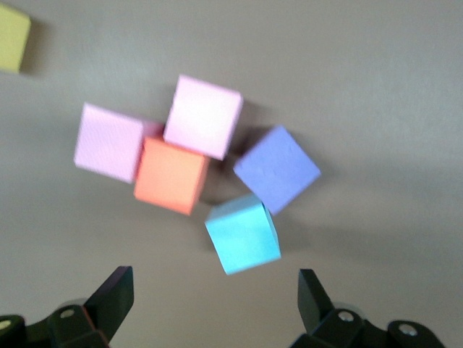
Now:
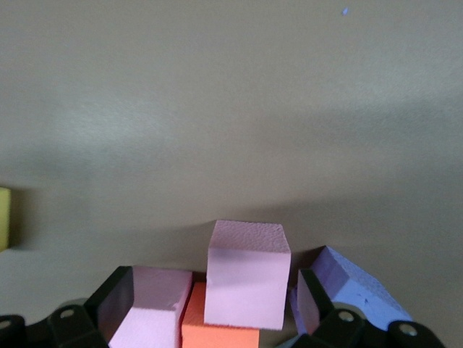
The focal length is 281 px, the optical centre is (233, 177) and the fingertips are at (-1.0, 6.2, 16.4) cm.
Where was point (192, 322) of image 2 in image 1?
[153, 138]
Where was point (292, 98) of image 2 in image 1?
out of view
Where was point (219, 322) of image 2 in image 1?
[175, 141]
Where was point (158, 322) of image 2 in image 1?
[127, 127]
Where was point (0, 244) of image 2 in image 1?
[14, 65]
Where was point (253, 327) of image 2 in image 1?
[200, 151]
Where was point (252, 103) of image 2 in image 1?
out of view
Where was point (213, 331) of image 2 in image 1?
[169, 149]
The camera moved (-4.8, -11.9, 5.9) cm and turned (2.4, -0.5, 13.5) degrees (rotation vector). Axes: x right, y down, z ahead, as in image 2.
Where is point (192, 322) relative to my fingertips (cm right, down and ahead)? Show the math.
Match in image 1: (153, 138)
Lens distortion: small
Without the rotation = (153, 138) rotated by (-2.4, 0.5, -13.5) degrees = (150, 169)
Shift in y = 169 - 322 = -153 px
Pixels from centre = 169 - 177 = -8 px
Depth = (focal length * move down - pixels from centre * move ahead) / shift = (281 * (-11.9) - (-8) * 5.9) / (-153) = (-3343.9 - (-47.2)) / (-153) = -3296.7 / (-153) = 21.5 cm
Right of the camera = (x - centre x) * depth / focal length = (192 - 233) * 21.5 / 281 = -3.1 cm
Down from the camera = (y - centre y) * depth / focal length = (322 - 177) * 21.5 / 281 = 11.1 cm
From the fingertips = (right, down, depth) - fingertips = (-3.1, 11.1, 21.5) - (-1.0, 6.2, 16.4) = (-2.1, 4.9, 5.1) cm
Between the fingers? no
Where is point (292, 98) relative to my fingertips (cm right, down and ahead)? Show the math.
Match in image 1: out of view, so can't triangulate
Depth ≈ 23.8 cm
Right of the camera = (x - centre x) * depth / focal length = (292 - 233) * 23.8 / 281 = 5.0 cm
Down from the camera = (y - centre y) * depth / focal length = (98 - 177) * 23.8 / 281 = -6.7 cm
From the fingertips = (right, down, depth) - fingertips = (5.0, -6.7, 23.8) - (-1.0, 6.2, 16.4) = (6.0, -12.9, 7.4) cm
Between the fingers? no
